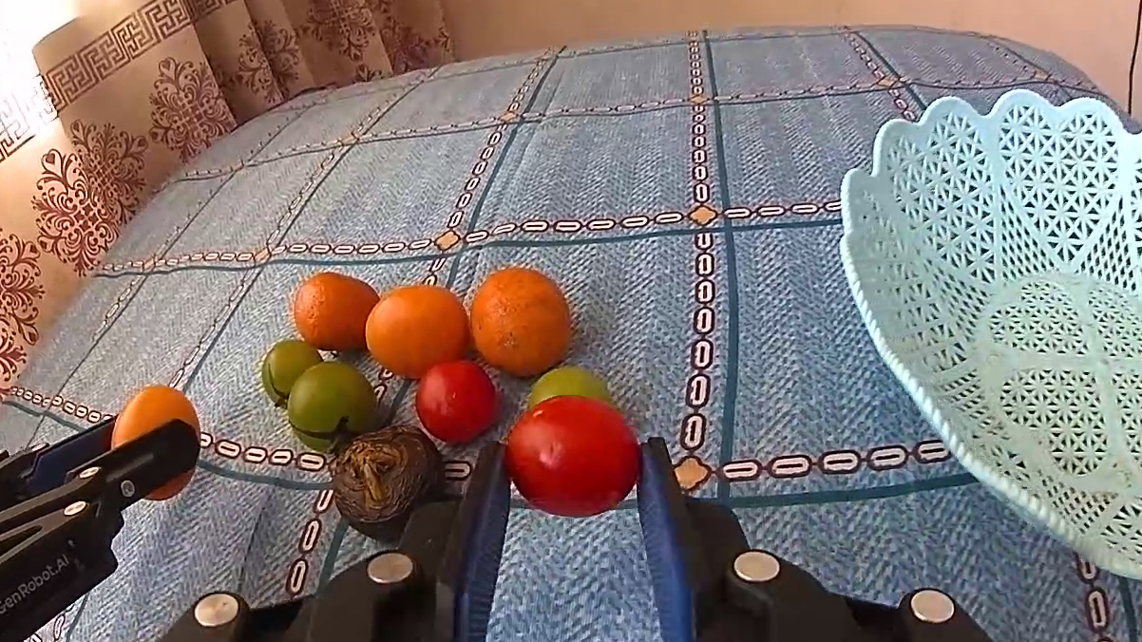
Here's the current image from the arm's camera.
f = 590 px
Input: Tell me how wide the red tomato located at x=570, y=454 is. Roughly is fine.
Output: 1 in
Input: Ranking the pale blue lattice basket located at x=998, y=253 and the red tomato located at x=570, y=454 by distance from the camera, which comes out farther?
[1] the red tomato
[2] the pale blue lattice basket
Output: [2] the pale blue lattice basket
